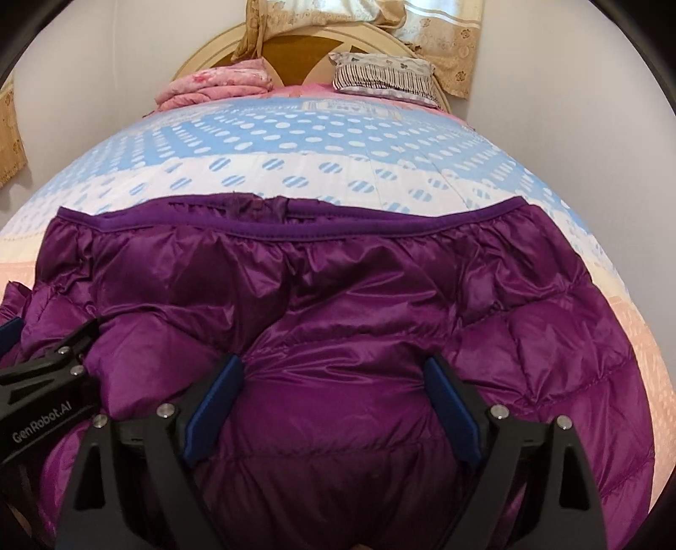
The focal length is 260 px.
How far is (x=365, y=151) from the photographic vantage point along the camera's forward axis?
0.36 m

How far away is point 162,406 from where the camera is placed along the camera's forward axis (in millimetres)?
61

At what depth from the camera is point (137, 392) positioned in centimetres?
6.8

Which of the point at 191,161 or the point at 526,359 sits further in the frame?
the point at 191,161

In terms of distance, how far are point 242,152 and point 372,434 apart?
1.254 ft

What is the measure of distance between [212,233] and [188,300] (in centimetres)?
3.2

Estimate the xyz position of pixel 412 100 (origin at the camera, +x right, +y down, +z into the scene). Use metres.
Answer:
(0.414, -0.949, 1.012)

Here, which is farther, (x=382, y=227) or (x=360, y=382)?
(x=382, y=227)

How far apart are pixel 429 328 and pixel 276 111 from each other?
692 millimetres

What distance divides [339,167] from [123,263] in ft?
0.91

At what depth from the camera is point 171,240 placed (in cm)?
10.2

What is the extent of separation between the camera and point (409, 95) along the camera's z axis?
100.9 cm

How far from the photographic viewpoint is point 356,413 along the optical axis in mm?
83

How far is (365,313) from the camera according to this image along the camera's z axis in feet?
0.36

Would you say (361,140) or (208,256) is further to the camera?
(361,140)

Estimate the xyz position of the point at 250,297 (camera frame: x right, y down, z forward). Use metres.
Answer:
(-0.034, 0.004, 0.107)

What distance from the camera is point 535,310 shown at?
115 mm
